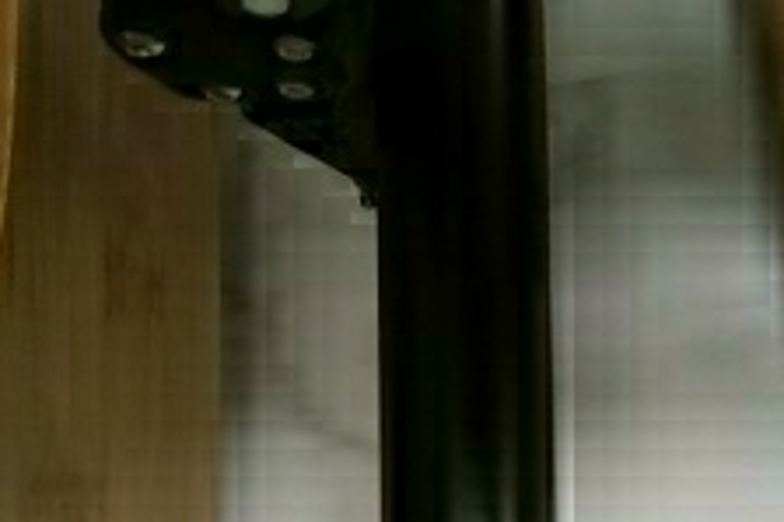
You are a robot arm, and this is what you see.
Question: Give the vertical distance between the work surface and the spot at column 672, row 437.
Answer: 0.000 m

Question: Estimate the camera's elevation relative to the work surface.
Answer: 0.217 m

